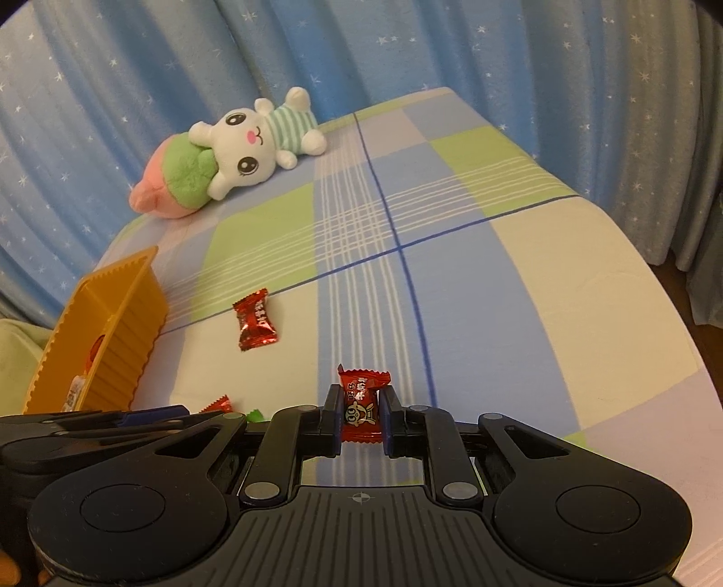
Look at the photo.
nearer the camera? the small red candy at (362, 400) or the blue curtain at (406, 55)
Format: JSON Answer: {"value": "small red candy"}
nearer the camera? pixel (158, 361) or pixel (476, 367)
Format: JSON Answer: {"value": "pixel (476, 367)"}
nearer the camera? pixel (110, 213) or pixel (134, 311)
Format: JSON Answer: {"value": "pixel (134, 311)"}
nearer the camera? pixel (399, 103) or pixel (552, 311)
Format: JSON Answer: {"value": "pixel (552, 311)"}
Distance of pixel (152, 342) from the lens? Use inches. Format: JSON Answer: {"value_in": 12.1}
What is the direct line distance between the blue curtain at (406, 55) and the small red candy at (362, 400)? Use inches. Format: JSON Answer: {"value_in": 24.2}
